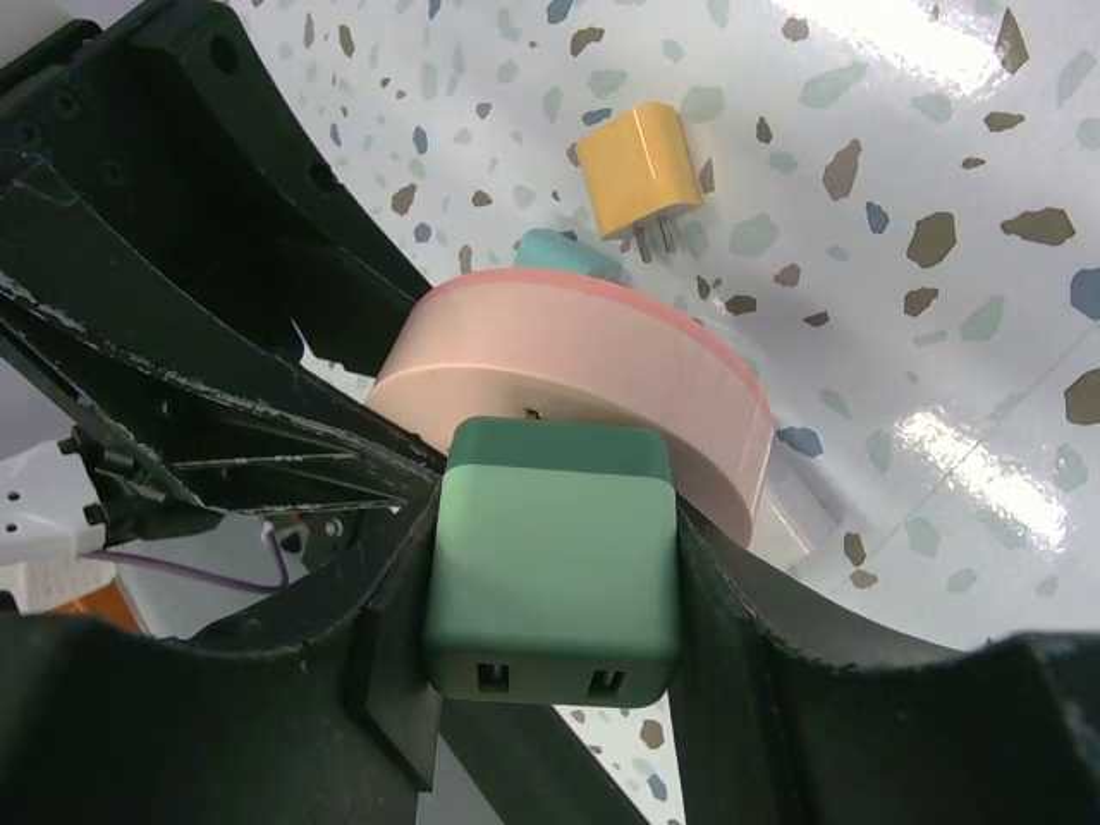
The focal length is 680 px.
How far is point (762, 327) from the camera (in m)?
0.277
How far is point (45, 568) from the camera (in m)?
0.884
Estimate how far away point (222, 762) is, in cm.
5.2
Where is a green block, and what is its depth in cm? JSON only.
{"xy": [556, 592], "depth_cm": 10.3}
